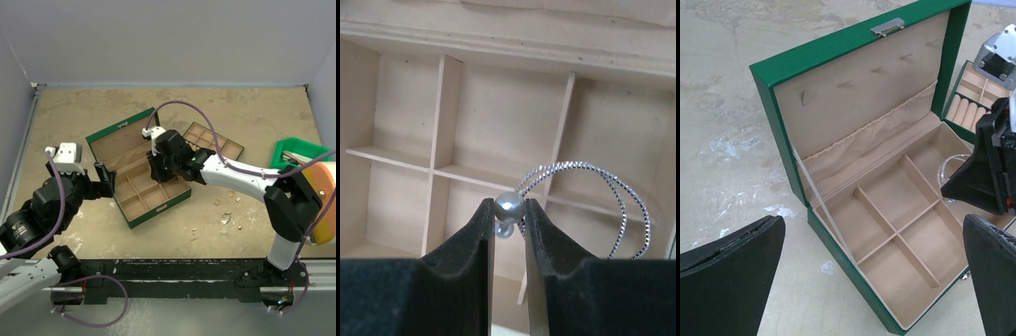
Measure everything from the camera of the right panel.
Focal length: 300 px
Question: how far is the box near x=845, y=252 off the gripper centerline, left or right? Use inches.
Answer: left 1.5in

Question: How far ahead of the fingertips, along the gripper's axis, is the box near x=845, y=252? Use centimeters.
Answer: 7.2cm

